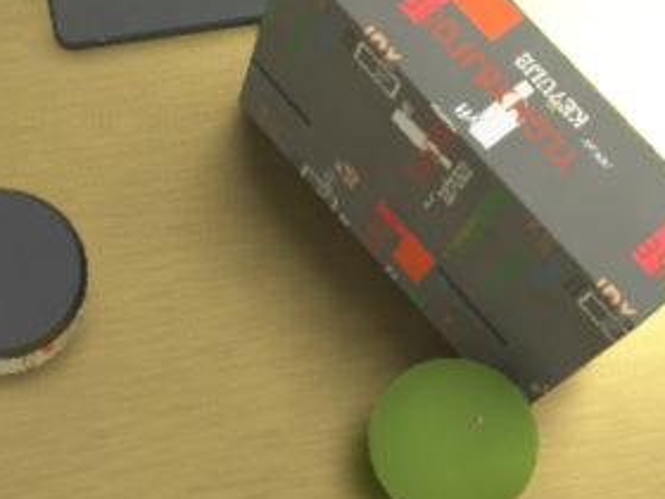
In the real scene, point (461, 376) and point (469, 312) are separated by 4.2 cm, point to point.
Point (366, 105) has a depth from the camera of 66.0 cm.
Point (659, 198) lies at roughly 61.9 cm from the camera.
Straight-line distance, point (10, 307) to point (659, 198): 28.5 cm.
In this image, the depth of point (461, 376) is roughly 67.9 cm.
